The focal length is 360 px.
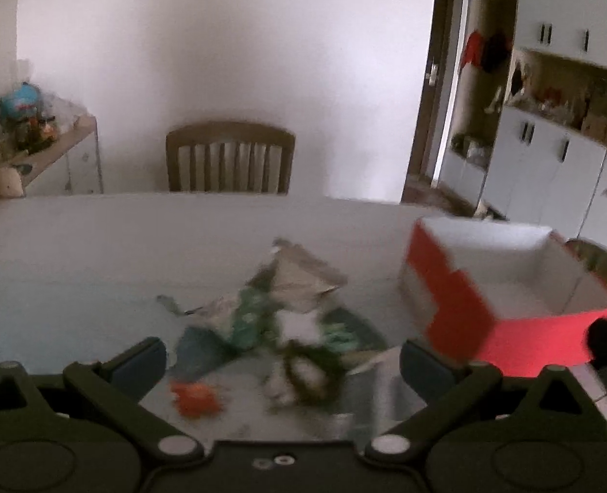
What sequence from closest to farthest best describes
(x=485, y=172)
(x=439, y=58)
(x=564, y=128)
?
(x=564, y=128) < (x=485, y=172) < (x=439, y=58)

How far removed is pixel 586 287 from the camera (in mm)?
415

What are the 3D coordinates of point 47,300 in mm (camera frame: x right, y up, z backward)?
(-338, -69, -389)

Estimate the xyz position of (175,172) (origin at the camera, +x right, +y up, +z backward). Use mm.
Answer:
(-433, 254, -1165)

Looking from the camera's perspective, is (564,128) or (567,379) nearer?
(567,379)

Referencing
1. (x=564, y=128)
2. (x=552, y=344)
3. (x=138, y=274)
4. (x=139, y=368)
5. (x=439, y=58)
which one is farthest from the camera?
(x=439, y=58)

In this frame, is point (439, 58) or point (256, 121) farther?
point (439, 58)

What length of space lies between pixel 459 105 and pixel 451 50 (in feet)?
1.644

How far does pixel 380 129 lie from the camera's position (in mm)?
1387

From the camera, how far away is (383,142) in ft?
4.647

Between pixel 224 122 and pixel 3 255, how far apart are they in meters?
0.871

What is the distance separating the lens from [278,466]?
5.4 centimetres

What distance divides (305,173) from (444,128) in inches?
80.26

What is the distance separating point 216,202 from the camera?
680 mm

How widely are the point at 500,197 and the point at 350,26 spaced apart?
1786mm

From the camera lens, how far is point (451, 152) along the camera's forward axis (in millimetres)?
2890

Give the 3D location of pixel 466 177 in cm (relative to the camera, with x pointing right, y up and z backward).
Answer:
(134.1, 56.9, -273.8)

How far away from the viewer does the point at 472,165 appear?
8.687 ft

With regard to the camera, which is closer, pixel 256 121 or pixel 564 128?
pixel 256 121

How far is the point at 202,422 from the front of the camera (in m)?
0.289

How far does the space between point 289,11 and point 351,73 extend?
33.1cm

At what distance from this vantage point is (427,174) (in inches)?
125.36

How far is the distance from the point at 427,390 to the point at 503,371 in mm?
303
